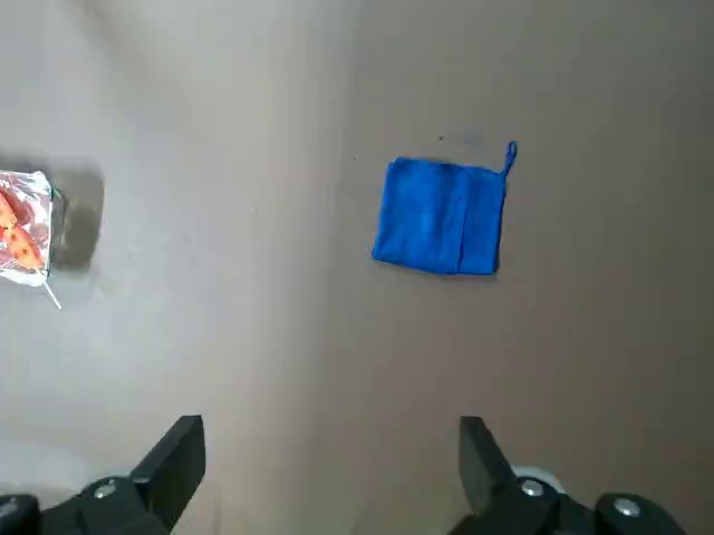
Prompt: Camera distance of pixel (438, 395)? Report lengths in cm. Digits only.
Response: 63.4

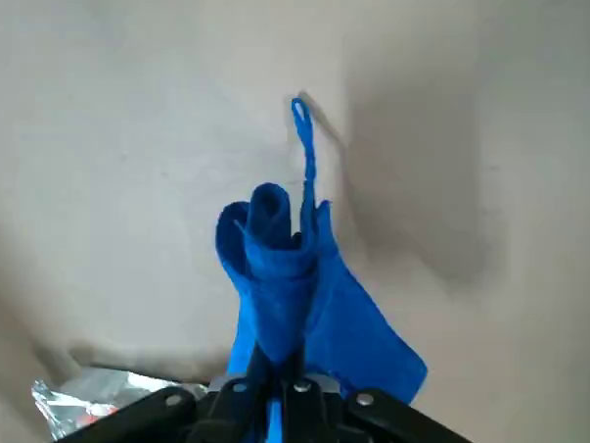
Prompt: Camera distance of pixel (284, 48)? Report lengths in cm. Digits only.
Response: 20.4

